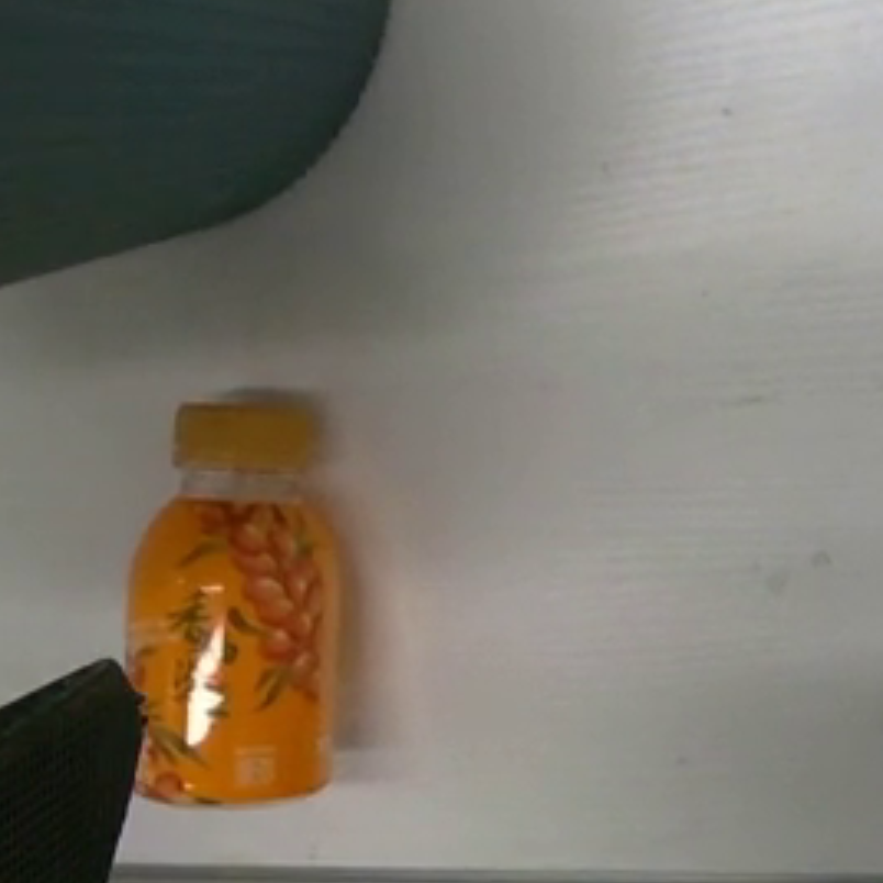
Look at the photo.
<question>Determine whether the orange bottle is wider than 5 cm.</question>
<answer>Yes</answer>
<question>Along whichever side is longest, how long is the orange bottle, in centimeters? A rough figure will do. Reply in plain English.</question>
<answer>Somewhere around 12 cm.</answer>
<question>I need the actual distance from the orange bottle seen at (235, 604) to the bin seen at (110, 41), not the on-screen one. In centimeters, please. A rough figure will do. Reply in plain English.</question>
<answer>Roughly 19 cm in a straight line.</answer>
